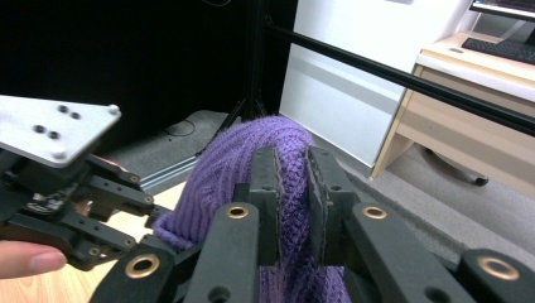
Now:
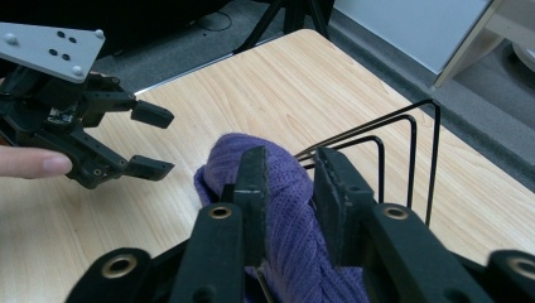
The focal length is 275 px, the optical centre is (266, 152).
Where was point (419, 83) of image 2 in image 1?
[359, 175]
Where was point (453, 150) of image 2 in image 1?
hidden
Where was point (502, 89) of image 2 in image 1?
[426, 176]
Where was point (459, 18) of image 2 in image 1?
[377, 125]
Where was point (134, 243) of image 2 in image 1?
out of view
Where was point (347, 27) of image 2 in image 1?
hidden
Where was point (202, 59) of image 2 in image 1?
[167, 162]
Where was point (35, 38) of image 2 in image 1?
moved
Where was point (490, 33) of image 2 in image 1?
[402, 136]
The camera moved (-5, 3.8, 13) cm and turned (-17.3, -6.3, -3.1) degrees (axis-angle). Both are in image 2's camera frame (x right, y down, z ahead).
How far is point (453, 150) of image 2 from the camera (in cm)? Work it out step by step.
In image 1: hidden, so can't triangulate
Estimated depth ≈ 37.7 cm
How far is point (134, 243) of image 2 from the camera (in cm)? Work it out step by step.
In image 1: out of view, so can't triangulate
Estimated depth ≈ 29.0 cm
